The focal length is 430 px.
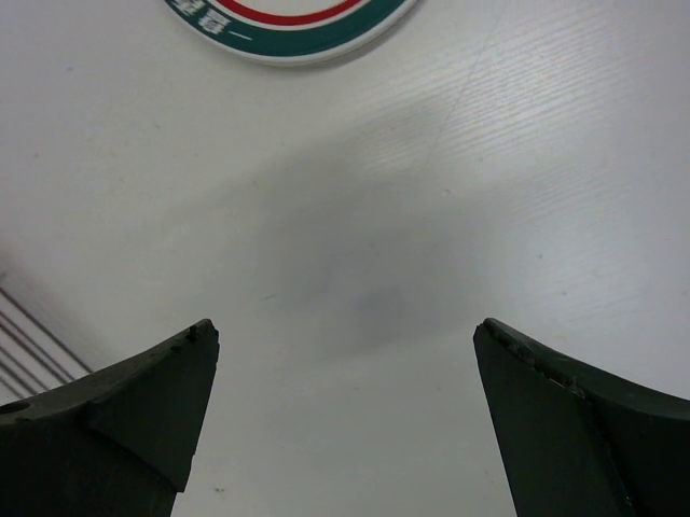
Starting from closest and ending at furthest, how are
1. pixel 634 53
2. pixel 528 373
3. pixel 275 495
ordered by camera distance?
pixel 528 373
pixel 634 53
pixel 275 495

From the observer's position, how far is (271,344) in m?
0.33

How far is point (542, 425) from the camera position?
9.6 cm

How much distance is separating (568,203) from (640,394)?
0.700ft

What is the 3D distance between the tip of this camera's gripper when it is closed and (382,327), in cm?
16.5

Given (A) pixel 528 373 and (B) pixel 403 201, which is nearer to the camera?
(A) pixel 528 373

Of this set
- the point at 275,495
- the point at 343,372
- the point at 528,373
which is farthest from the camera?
the point at 275,495

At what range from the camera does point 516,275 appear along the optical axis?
283 millimetres

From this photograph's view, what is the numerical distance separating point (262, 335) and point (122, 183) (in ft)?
0.51

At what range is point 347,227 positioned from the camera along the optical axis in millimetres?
292

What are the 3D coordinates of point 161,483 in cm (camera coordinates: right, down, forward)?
(-4.6, 5.4, 10.2)

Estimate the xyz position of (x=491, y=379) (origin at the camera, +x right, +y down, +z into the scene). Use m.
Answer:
(0.044, 0.036, 0.131)

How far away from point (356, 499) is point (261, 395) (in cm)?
12.3

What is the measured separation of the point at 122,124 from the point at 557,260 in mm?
317

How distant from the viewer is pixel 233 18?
24.6 centimetres

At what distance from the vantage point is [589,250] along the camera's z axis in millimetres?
271

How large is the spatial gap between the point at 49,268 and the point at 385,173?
0.934ft

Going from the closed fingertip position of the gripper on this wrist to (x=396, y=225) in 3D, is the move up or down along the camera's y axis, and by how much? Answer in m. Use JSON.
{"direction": "up", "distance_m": 0.049}

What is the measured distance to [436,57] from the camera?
0.25 meters

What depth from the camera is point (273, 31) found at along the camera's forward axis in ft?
0.81

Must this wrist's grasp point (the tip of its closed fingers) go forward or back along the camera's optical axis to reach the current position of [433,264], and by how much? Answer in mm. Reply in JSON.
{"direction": "forward", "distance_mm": 141}

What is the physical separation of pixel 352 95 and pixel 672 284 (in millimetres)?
241

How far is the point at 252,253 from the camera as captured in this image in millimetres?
309

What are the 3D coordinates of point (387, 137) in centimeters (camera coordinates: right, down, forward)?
(2.5, -8.2, 27.2)

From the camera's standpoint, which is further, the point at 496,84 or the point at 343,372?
the point at 343,372

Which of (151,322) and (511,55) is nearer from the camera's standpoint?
(511,55)

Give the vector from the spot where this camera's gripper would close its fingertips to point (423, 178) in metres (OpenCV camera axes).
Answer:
(0.050, -0.079, 0.127)
